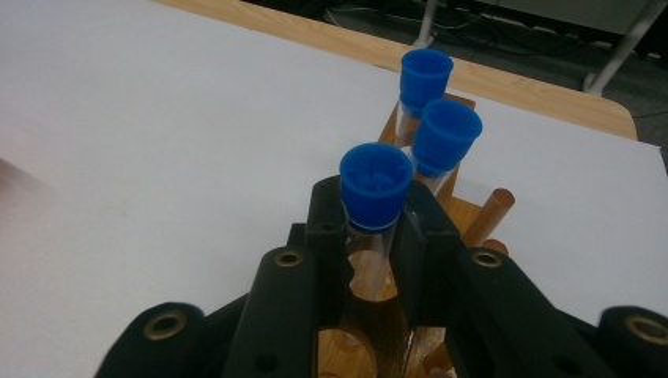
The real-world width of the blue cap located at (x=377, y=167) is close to 0.015 m.
